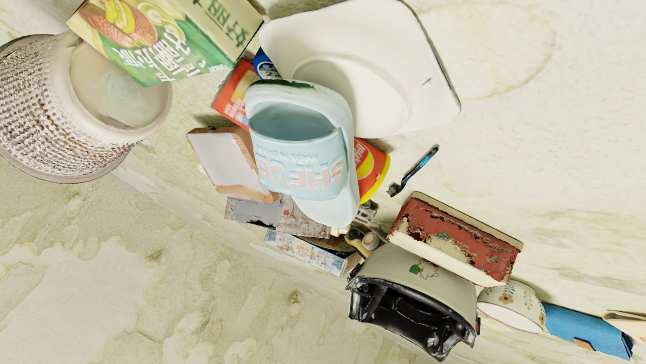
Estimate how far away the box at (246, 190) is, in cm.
80.8
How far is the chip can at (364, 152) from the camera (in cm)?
55.1
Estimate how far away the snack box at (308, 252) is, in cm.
101.2
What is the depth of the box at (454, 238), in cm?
65.6
